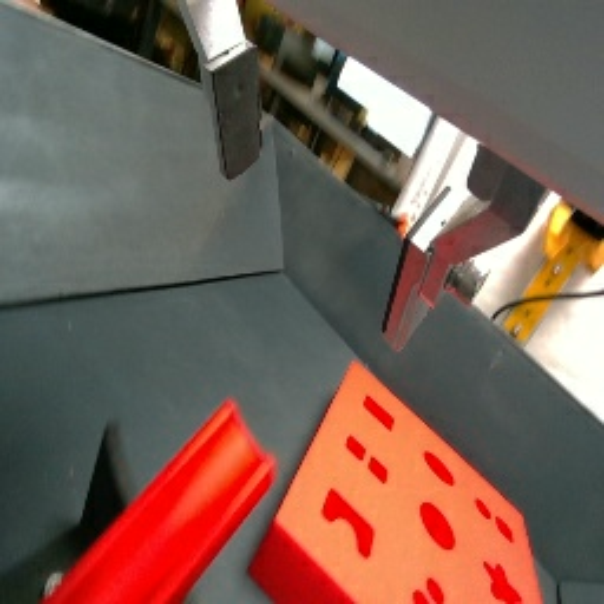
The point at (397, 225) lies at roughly 596mm from the camera.
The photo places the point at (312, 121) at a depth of 2414mm.
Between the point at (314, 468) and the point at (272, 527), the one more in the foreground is the point at (272, 527).
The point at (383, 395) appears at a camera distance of 429mm.
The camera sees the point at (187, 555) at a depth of 168mm.
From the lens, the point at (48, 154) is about 345mm away.
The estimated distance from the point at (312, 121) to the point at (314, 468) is 2340mm.
